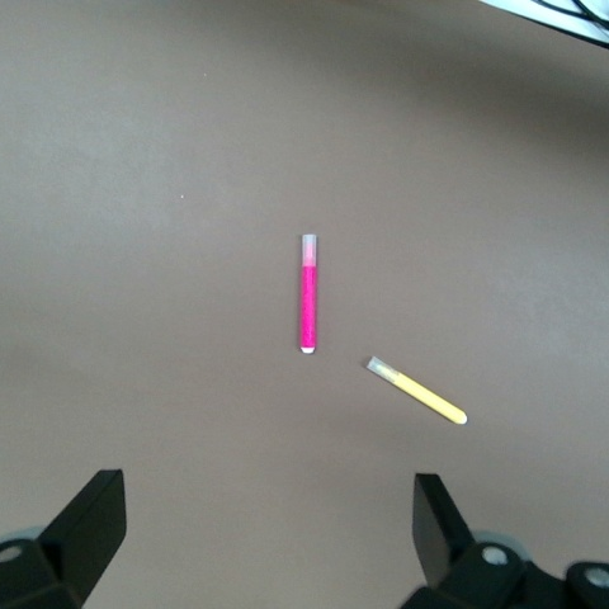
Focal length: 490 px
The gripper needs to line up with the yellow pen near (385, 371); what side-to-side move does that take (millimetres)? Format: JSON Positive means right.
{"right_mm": 103}

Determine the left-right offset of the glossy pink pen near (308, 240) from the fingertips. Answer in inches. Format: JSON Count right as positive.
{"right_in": 0.6}

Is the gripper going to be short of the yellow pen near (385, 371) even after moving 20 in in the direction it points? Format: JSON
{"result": false}

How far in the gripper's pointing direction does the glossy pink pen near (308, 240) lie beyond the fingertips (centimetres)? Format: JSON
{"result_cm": 39.7}

